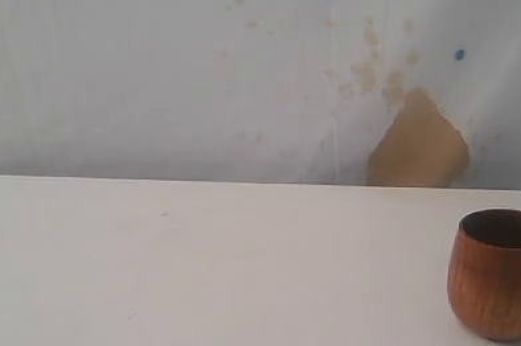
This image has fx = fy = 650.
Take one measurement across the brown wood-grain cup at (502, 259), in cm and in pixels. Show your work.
True size ≈ 9.7 cm
Edges: (491, 339), (510, 208)
Size in pixels = √((510 − 491)² + (339 − 208)²) = 132 px
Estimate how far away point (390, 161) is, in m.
0.744
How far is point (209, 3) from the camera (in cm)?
67.1
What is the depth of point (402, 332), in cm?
47.1
